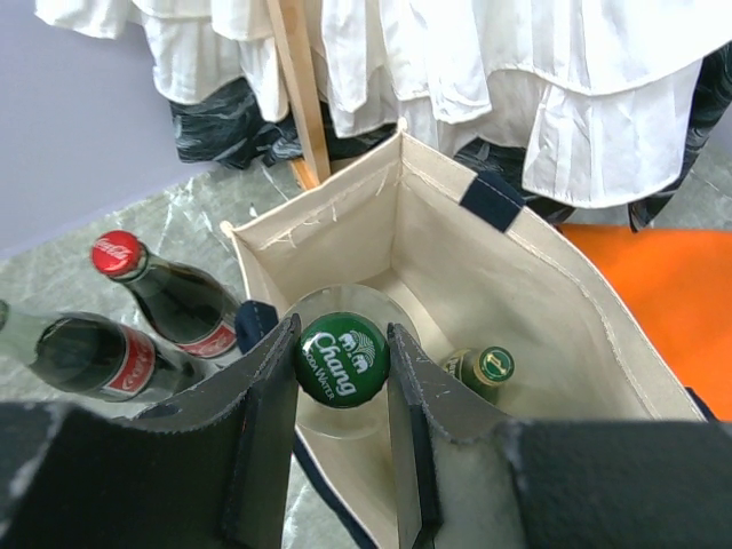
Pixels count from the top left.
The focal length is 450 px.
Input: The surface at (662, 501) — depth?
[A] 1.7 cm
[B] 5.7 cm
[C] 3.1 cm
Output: C
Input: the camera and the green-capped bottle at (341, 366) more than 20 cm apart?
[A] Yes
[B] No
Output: B
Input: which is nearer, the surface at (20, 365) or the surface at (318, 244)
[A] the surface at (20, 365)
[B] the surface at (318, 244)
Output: B
